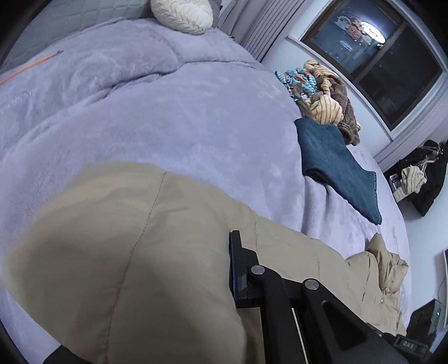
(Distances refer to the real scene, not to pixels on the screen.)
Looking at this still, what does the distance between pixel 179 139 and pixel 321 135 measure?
0.40m

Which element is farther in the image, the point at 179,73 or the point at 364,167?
the point at 364,167

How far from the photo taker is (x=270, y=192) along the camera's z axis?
0.23m

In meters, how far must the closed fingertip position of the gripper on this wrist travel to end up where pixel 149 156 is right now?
0.11

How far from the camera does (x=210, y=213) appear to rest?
11.9 centimetres

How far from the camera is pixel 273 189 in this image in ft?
0.76

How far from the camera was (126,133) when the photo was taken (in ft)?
0.54

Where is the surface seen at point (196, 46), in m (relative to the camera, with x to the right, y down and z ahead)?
(-0.116, -0.577, 0.503)

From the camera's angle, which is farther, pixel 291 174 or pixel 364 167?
pixel 364 167

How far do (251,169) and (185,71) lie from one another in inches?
9.95

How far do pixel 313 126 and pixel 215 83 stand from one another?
0.939 ft

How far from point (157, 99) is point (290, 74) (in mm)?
754

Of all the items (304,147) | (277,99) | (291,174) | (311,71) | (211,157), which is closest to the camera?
(211,157)

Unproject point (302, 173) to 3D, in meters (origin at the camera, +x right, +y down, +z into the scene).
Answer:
(0.146, -0.034, 0.305)

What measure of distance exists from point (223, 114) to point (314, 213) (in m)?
0.22

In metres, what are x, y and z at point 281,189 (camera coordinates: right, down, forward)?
(0.081, -0.003, 0.241)

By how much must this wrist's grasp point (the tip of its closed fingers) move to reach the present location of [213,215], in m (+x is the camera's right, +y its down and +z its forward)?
(-0.008, -0.018, -0.013)

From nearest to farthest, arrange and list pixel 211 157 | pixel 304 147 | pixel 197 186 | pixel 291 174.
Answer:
pixel 197 186 < pixel 211 157 < pixel 291 174 < pixel 304 147

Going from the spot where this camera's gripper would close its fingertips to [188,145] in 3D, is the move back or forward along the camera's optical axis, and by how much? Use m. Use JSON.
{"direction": "forward", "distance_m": 0.070}

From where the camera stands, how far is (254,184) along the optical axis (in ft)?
0.72

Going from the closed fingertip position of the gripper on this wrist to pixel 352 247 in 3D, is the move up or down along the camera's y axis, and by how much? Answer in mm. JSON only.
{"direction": "down", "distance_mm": 87}

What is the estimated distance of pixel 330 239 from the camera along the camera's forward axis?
0.25m

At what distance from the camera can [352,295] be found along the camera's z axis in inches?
5.93

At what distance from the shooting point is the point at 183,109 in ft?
0.75

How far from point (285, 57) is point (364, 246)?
5.518ft

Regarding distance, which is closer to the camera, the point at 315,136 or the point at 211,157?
the point at 211,157

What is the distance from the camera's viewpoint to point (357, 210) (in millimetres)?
381
